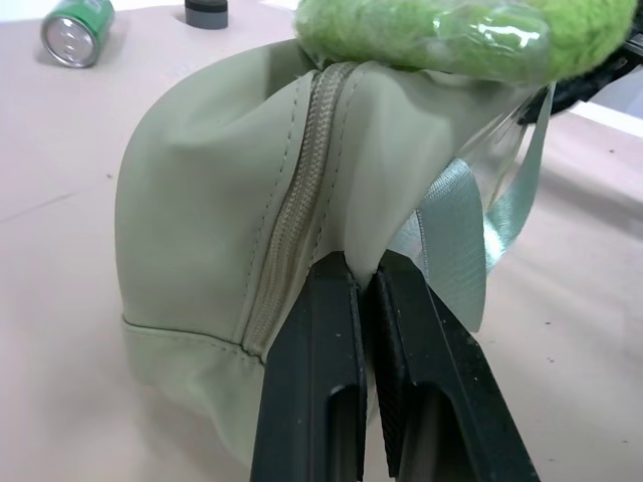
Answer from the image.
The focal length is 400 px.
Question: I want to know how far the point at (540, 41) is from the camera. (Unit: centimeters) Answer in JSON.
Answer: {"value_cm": 7.3}

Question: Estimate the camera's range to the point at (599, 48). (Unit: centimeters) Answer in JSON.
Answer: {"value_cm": 8.0}

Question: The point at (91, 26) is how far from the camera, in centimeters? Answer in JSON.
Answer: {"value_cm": 40.2}

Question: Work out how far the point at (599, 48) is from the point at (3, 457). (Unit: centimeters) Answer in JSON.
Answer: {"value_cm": 23.2}

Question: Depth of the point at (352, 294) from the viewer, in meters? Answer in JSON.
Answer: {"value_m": 0.072}

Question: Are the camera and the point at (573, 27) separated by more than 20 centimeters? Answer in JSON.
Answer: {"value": false}

